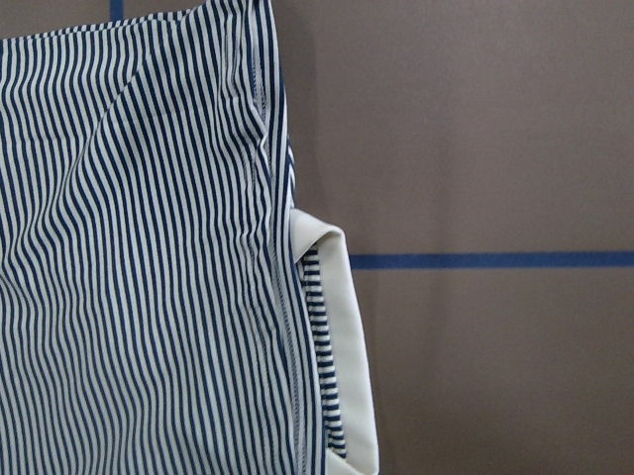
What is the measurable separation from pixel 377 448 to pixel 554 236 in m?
0.169

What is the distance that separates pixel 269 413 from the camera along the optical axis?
277 mm

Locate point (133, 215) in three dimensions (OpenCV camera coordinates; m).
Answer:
(-0.120, -0.013, 0.296)

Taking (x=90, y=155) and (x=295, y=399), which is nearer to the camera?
(x=295, y=399)

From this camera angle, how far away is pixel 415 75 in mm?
281

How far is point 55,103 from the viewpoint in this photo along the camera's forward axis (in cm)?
29.9

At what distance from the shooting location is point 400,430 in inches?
11.23

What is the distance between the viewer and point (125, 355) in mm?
293

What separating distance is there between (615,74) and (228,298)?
26.6 cm

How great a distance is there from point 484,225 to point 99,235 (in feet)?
0.802

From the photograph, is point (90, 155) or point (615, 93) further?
point (90, 155)

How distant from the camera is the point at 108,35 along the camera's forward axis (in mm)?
296

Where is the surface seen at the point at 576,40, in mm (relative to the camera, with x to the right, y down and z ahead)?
(152, -116, 270)

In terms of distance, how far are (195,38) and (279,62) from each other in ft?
0.177

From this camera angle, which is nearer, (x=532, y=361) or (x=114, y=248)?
(x=532, y=361)

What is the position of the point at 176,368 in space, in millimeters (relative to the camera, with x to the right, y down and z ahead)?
(-89, 84, 289)

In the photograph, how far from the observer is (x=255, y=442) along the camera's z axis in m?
0.278

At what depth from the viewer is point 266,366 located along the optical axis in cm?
27.7

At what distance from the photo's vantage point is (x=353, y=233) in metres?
0.284

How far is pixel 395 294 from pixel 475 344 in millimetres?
57

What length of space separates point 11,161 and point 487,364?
335mm
